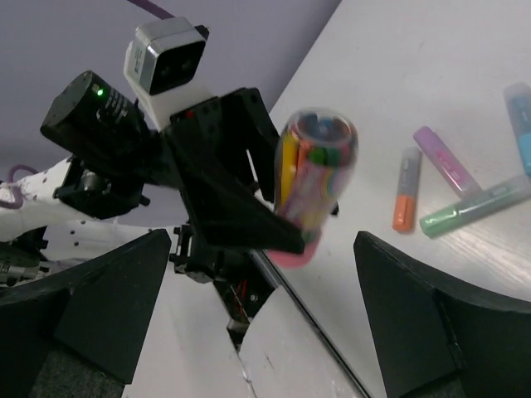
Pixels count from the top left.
Does the purple highlighter at (463, 184) measure less than 4 cm from side to side?
[A] Yes
[B] No

[A] Yes

Estimate the distance that separates the purple highlighter at (463, 184) and the teal pen at (504, 195).
[A] 2 cm
[B] 3 cm
[C] 6 cm
[D] 4 cm

[D] 4 cm

